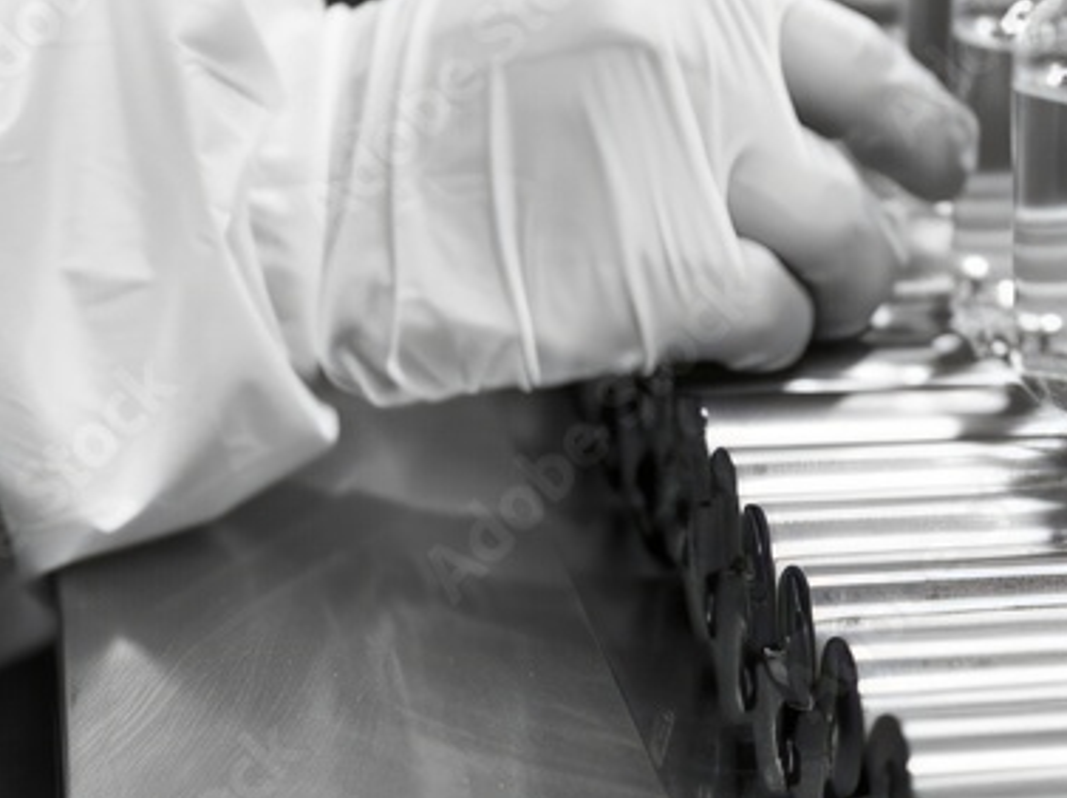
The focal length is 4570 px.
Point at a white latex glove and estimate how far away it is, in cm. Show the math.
Pixel: (598, 168)
Opposite edges: (287, 219), (960, 111)
Apparent size = √((960 - 287)² + (219 - 111)²) = 682 px
True size ≈ 13.6 cm
Distance from the camera = focal length · true size / apparent size = 4570 · 13.6 / 682 = 91.1 cm
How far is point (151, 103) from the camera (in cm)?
86.9
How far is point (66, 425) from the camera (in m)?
0.860
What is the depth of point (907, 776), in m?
0.698
